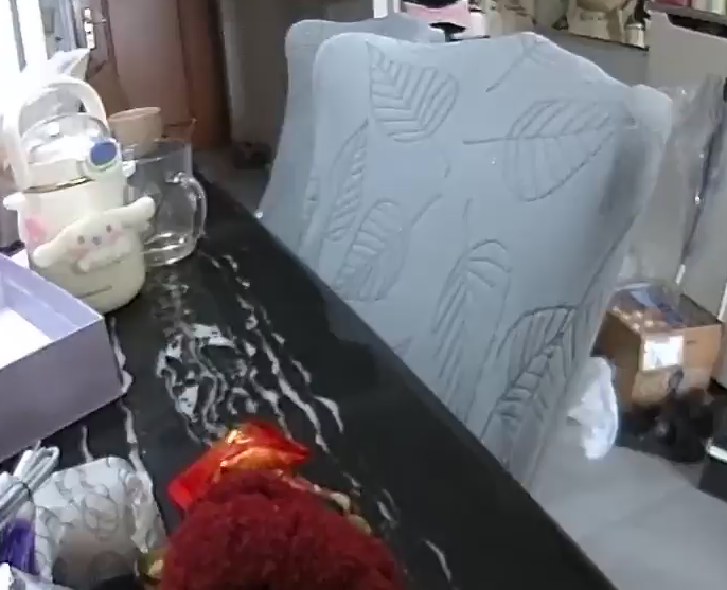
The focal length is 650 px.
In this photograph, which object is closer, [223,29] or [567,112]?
[567,112]

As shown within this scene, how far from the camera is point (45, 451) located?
0.911ft

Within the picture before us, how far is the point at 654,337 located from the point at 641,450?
0.905 feet

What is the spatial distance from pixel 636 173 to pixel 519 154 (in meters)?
0.131

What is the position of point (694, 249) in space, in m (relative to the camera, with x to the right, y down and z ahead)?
(0.867, -0.158, 1.569)

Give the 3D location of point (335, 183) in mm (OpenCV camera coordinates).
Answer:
(-28, -119, 691)

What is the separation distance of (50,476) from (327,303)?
28.7 cm

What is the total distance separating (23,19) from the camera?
1050mm

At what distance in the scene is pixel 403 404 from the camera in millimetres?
398

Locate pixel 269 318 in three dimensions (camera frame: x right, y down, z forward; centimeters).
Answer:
(-7.2, 1.7, 49.9)

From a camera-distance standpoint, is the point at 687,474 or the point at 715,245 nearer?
the point at 687,474

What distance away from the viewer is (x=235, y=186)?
3.384 m

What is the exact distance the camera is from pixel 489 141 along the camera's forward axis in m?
0.534

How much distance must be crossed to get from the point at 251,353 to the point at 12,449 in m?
0.177

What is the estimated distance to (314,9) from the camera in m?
2.734

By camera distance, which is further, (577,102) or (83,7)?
(83,7)

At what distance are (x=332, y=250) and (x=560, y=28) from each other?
205.5 centimetres

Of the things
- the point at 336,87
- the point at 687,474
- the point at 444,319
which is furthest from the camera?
the point at 687,474

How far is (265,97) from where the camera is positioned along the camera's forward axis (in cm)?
367.7

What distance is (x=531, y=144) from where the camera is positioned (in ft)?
1.595

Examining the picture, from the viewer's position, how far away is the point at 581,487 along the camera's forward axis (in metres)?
1.351

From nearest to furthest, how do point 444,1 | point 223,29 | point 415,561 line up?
point 415,561, point 444,1, point 223,29
